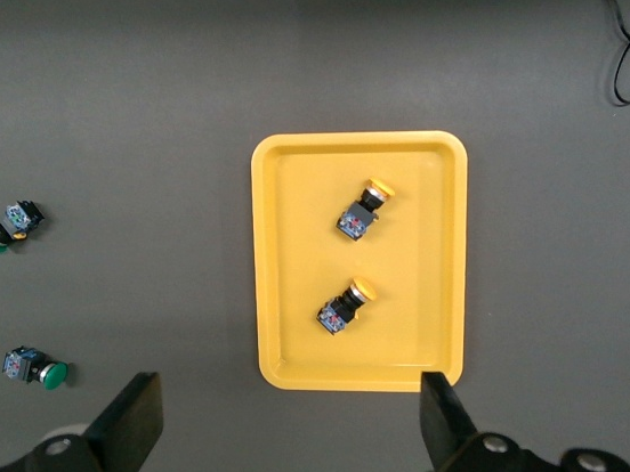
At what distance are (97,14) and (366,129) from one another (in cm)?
38.8

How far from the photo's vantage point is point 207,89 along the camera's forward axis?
575mm

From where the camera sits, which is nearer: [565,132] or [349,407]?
[565,132]

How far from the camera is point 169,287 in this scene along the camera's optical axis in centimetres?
61.6

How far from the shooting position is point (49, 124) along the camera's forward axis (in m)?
0.60

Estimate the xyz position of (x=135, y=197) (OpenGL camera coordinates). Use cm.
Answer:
(-24.8, 5.3, -60.4)

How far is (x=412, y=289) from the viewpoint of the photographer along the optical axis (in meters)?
0.58

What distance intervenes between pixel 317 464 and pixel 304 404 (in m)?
0.09

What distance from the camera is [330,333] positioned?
1.971 feet

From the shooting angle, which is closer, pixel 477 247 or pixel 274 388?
pixel 477 247

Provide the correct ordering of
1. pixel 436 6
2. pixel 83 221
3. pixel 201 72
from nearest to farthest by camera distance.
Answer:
1. pixel 436 6
2. pixel 201 72
3. pixel 83 221

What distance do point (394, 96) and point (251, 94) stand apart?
0.18 m

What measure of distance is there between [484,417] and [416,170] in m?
0.35

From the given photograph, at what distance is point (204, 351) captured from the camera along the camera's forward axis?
624mm

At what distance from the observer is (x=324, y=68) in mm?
559

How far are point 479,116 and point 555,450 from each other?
459 millimetres

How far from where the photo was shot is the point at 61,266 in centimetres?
62.7

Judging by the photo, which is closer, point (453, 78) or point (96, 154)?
point (453, 78)

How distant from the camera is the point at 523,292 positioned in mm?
574

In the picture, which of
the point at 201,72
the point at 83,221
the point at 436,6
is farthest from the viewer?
the point at 83,221

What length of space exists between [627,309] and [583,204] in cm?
14.8

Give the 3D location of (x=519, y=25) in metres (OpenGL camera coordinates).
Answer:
(0.249, 0.256, -0.532)

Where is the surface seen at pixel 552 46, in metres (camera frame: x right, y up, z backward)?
(0.289, 0.231, -0.532)
